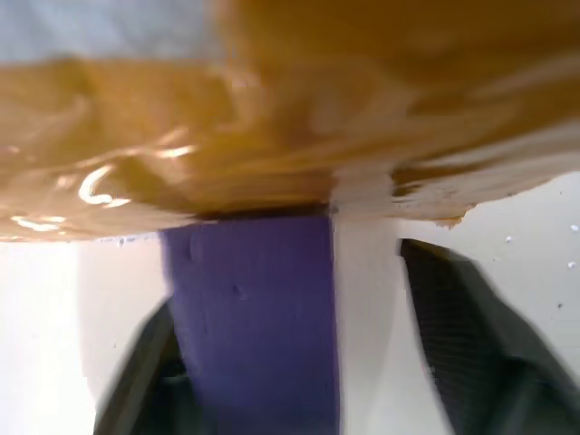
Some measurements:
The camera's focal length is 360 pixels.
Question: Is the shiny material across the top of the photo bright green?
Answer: No, the shiny material across the top is brown.

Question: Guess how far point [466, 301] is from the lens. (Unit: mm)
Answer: 72

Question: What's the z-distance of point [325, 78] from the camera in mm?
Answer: 42

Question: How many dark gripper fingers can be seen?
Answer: two

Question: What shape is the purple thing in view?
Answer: a rectangle

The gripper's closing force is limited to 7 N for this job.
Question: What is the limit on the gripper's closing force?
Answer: 7 N

